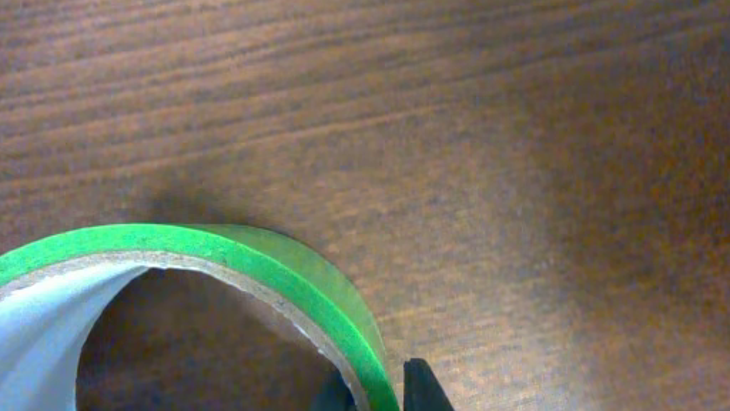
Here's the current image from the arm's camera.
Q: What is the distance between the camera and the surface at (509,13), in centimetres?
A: about 13.2 cm
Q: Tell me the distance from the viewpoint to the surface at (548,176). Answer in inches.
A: about 5.1 in
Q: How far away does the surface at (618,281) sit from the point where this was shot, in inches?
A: about 4.9 in
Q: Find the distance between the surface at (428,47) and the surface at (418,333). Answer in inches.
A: about 3.2 in
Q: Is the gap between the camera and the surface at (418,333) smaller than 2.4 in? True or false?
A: false
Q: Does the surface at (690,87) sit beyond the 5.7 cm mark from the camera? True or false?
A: true
